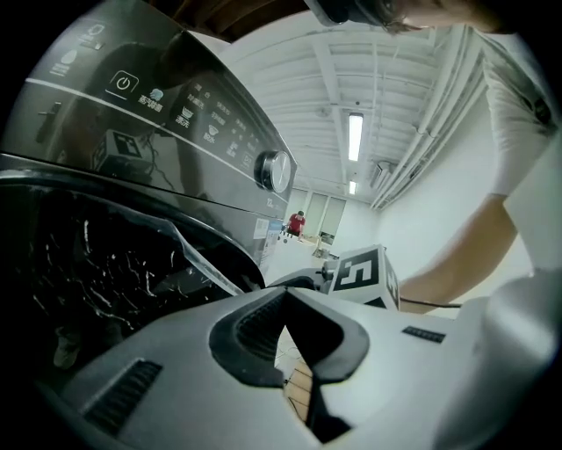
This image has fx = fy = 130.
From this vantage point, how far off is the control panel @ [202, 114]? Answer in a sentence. It's roughly 8.3 centimetres from the lens.
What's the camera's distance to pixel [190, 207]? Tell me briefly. Estimated at 10.5 centimetres.
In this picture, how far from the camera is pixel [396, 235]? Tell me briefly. Maybe 275.2 centimetres.
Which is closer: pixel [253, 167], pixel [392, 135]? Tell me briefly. Closer: pixel [253, 167]
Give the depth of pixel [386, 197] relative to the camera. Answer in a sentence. I'd estimate 354.4 centimetres.
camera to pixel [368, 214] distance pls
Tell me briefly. Around 461.5 centimetres.
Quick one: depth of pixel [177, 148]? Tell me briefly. Depth: 7.8 centimetres.
